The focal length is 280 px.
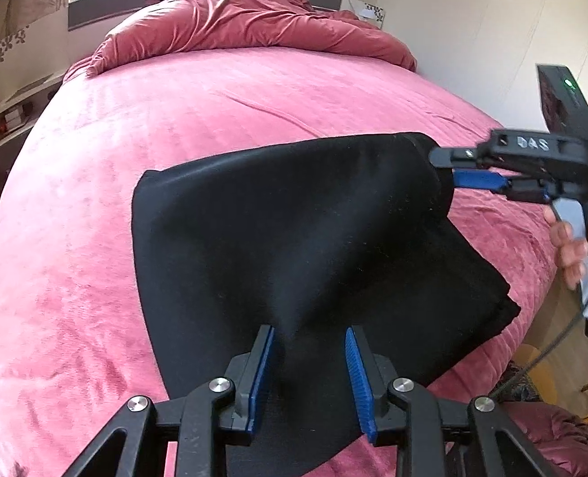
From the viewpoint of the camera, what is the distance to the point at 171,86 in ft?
1.815

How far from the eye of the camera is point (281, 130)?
434mm

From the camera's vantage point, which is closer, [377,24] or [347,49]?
[347,49]

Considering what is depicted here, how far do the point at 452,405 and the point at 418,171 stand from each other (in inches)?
7.32

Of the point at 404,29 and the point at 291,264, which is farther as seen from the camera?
the point at 404,29

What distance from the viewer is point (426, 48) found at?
5.369 ft

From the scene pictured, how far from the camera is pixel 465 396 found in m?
0.194

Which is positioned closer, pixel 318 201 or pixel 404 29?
pixel 318 201

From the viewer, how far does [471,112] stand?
2.878 ft

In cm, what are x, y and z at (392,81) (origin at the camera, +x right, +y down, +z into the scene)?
(35.4, -59.3, 86.4)

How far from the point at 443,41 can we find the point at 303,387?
7.886 feet

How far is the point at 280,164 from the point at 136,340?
180mm

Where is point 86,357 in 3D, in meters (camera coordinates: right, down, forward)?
(-0.179, 0.097, 0.170)

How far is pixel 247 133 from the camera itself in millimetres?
413

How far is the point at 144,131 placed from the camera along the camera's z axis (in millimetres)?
399

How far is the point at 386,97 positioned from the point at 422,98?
0.716 ft

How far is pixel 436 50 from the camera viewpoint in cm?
158.2

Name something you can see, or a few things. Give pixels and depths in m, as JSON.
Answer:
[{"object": "pink bed", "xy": [226, 107], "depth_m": 0.479}, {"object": "black pants", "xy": [298, 250], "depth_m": 0.166}]
